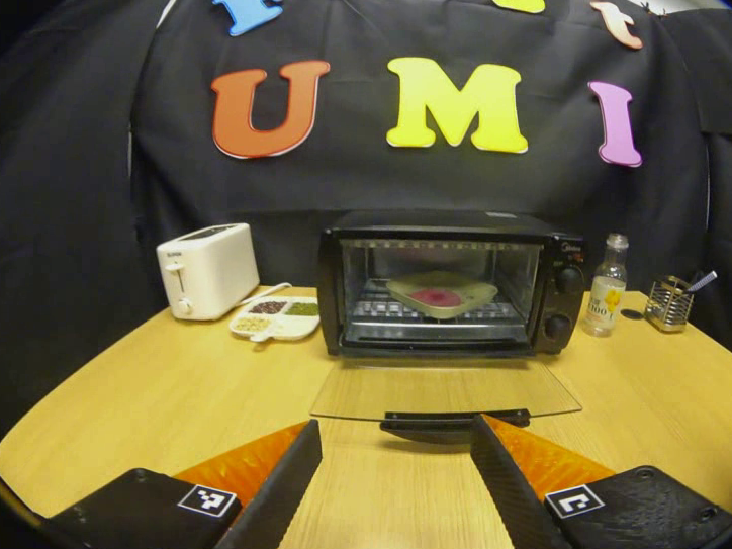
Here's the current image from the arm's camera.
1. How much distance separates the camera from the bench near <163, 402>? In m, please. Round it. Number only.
0.31
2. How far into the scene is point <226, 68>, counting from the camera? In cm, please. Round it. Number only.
63
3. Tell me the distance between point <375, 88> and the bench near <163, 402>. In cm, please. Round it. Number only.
79
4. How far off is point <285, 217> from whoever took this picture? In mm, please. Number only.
720
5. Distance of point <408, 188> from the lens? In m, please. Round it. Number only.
0.68
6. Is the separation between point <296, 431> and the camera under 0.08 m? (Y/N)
N.
